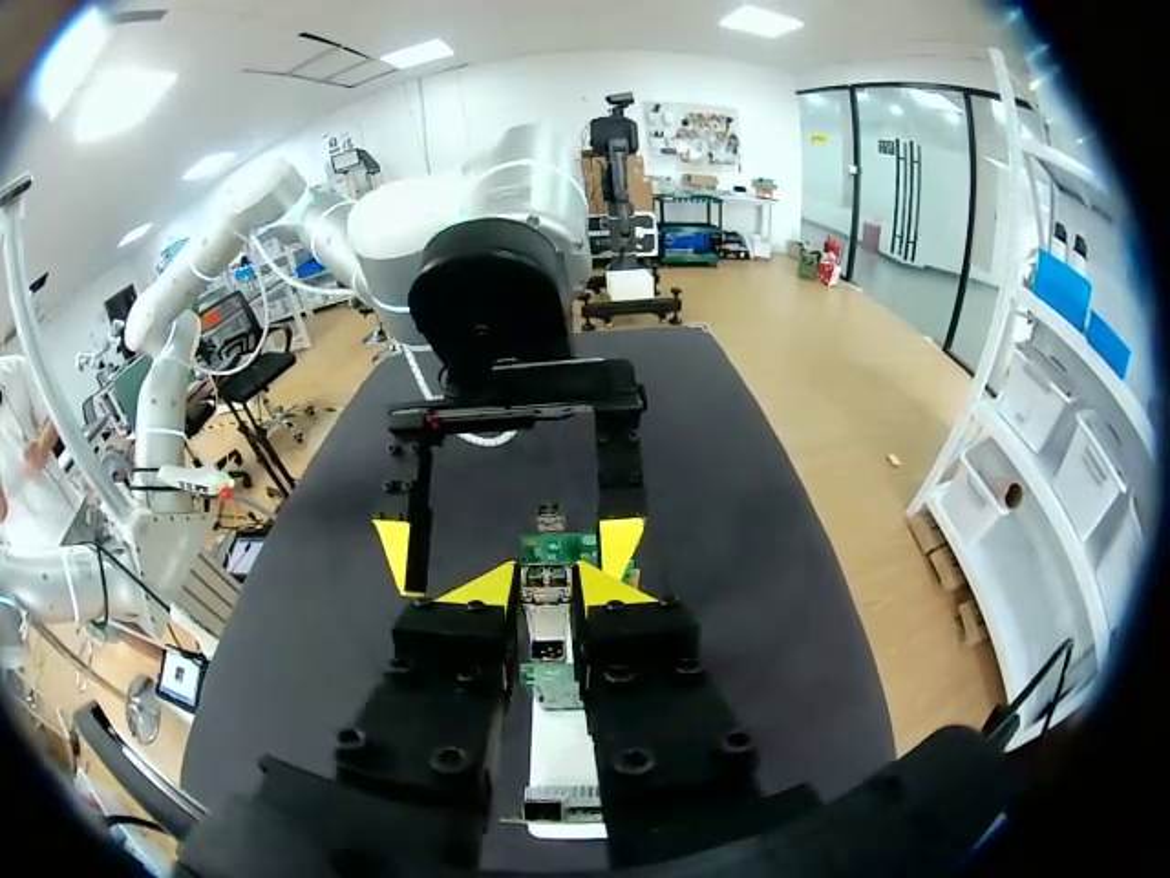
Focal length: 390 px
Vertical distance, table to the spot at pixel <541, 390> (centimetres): 21.7
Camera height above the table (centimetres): 32.1
